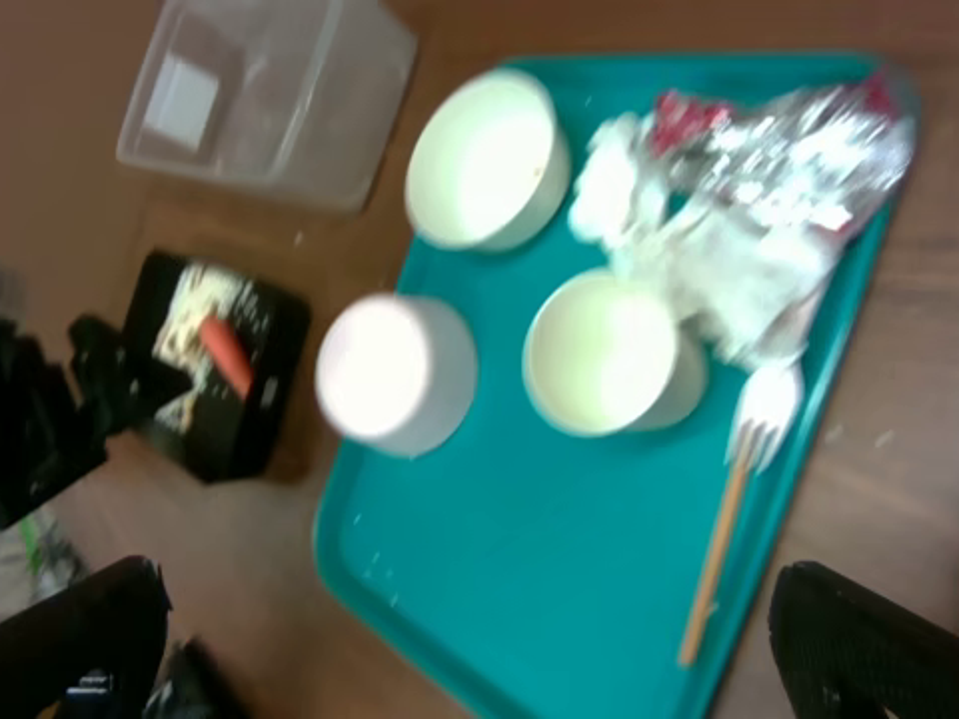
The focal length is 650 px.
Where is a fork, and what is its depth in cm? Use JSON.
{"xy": [728, 524], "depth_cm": 32.9}
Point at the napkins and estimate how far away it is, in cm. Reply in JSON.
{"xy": [622, 190], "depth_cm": 38.1}
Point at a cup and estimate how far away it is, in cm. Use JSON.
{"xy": [604, 358], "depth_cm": 31.6}
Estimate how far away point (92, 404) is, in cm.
33.0
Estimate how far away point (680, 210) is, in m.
0.38
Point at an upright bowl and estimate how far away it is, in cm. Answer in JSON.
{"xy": [484, 162], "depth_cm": 46.3}
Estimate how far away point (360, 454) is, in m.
0.50
